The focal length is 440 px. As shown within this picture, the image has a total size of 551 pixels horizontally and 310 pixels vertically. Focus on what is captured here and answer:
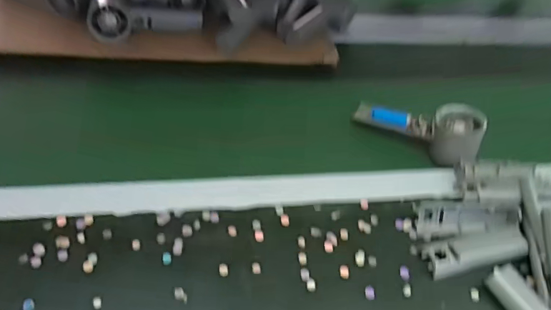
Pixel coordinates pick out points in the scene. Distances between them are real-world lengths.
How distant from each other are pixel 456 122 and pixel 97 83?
546mm

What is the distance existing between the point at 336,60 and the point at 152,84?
32.7 cm

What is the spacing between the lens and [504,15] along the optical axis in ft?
4.716

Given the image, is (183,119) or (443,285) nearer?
(443,285)

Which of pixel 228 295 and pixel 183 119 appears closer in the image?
pixel 228 295

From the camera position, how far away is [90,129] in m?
0.704

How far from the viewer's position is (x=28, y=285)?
1.208 ft

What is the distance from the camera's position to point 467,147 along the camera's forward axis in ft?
1.719

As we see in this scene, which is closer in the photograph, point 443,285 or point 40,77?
point 443,285

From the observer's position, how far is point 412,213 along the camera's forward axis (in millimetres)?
466

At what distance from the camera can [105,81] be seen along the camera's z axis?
71.7cm

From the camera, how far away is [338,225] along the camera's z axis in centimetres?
44.8

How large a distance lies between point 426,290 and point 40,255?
13.84 inches

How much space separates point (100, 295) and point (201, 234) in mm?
102

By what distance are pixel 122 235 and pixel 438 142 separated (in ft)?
1.239

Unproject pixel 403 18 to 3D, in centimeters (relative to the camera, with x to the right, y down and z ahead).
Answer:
(48.2, -51.3, 163.4)

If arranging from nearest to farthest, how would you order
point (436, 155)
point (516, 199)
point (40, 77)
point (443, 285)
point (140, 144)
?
point (443, 285), point (516, 199), point (436, 155), point (40, 77), point (140, 144)

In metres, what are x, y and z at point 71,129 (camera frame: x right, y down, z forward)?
(-0.320, -0.041, 0.682)

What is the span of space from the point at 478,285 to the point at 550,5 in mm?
1282

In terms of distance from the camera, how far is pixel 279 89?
86.0cm

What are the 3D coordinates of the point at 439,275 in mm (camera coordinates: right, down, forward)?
(155, 114, 411)

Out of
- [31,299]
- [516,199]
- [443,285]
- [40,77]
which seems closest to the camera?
[31,299]

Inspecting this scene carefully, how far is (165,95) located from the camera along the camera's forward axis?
2.553 feet
